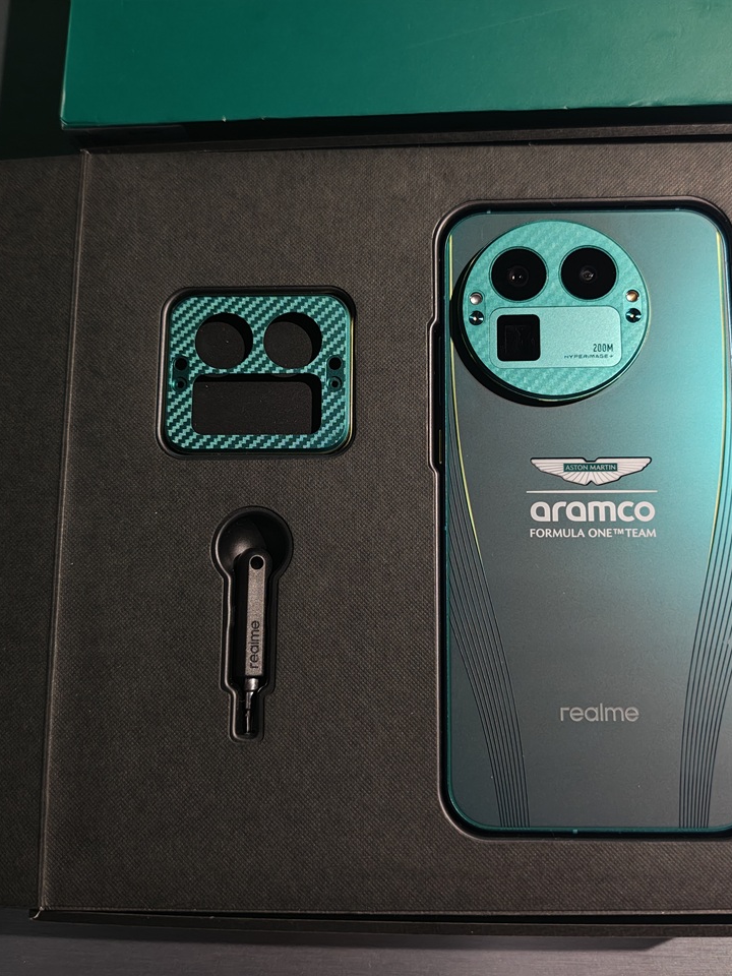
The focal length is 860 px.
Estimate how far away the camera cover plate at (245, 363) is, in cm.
23.3
